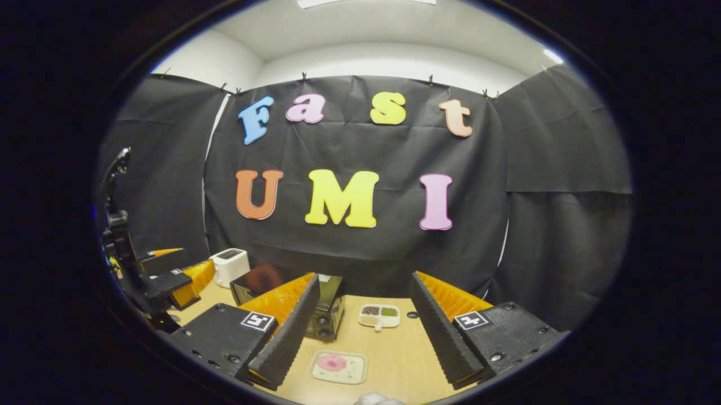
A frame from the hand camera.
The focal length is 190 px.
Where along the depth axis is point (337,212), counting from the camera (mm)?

Point (337,212) sits about 863 mm away.

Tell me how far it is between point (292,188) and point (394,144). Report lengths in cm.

57.8 cm

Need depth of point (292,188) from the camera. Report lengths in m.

Somewhere near 0.879 m.

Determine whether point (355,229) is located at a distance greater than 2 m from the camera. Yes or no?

No

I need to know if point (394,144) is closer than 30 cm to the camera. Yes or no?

No

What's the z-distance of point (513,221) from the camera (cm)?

About 68.6 cm from the camera.

